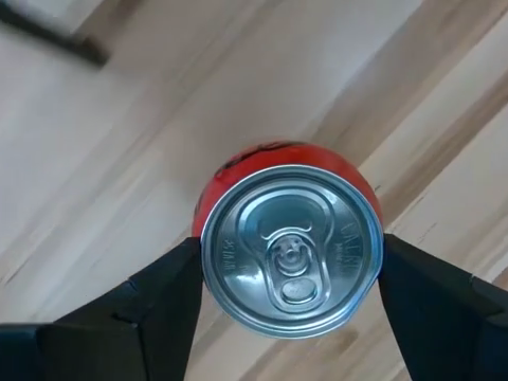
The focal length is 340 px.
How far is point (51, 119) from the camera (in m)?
0.20
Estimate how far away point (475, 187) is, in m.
0.23
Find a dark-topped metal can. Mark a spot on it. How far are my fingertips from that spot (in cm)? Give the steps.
Where the fingertips would meet: pixel (290, 253), depth ~ 11.0 cm
Dark-topped metal can: pixel (288, 228), depth ~ 10.1 cm
Ahead = object depth - fingertip depth = 10.1 - 11.0 = -0.9 cm
Right of the fingertips ~ -0.1 cm
Down from the fingertips ~ -0.9 cm
Distance = sqrt(ahead**2 + right**2 + down**2) = sqrt((-0.9)**2 + (-0.1)**2 + (-0.9)**2) = 1.3 cm
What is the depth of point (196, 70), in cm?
20.1
